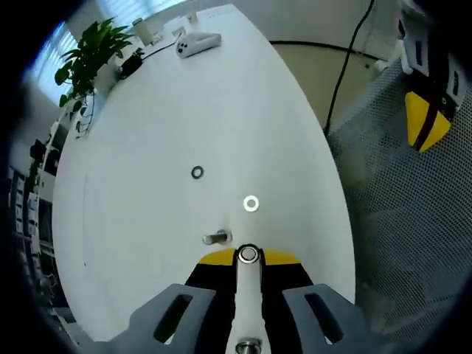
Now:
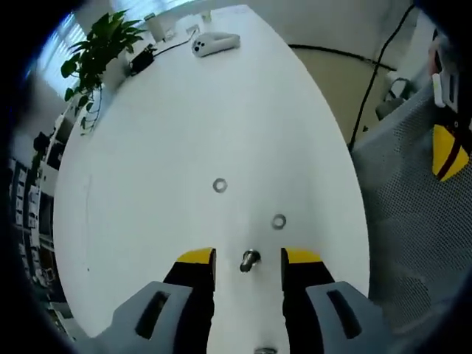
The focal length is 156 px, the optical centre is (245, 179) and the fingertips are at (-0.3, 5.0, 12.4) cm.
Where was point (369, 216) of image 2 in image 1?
[350, 206]
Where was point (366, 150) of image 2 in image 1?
[342, 132]
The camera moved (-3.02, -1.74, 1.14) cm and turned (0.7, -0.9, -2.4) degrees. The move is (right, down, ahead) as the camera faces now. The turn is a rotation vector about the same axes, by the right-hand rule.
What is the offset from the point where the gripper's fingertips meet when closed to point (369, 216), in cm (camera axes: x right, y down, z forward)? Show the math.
Same point in image 1: (350, 206)
Lens distortion: too large to triangulate
Depth ≈ 18.2 cm
Right of the camera ≈ 19.3 cm
Down from the camera ≈ 5.8 cm
Offset = (right, down, depth) - fingertips = (19.3, 5.8, 18.2) - (-0.3, 5.0, 12.4) = (19.6, 0.8, 5.8) cm
Between the fingers? no
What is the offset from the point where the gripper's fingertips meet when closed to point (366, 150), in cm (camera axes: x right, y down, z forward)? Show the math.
Same point in image 1: (342, 132)
Lens distortion: too large to triangulate
Depth ≈ 17.3 cm
Right of the camera ≈ 17.6 cm
Down from the camera ≈ -4.2 cm
Offset = (right, down, depth) - fingertips = (17.6, -4.2, 17.3) - (-0.3, 5.0, 12.4) = (17.9, -9.2, 4.9) cm
Between the fingers? no
